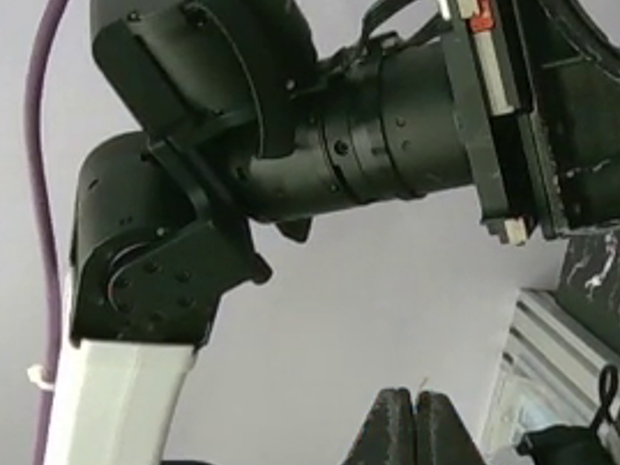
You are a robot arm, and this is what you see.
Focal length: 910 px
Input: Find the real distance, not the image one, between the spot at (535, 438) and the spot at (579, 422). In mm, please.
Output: Approximately 192 millimeters.
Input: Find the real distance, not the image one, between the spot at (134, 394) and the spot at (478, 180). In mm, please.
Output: Approximately 193 millimeters.
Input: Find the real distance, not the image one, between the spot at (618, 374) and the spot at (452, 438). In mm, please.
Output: Approximately 678 millimeters.
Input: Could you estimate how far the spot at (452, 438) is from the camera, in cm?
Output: I'd say 11.2 centimeters.
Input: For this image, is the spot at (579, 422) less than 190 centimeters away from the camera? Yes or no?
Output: Yes
